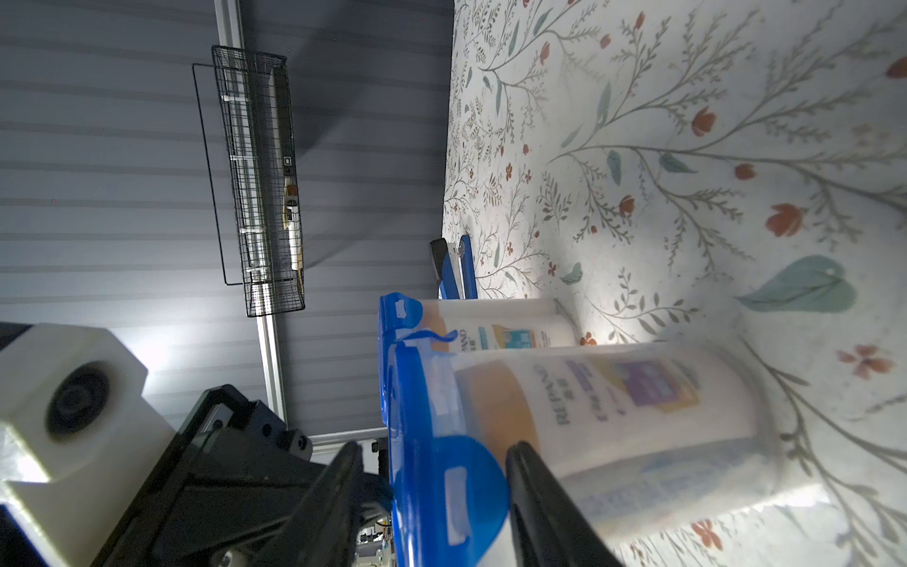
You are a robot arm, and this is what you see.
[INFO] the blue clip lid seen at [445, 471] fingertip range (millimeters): 7
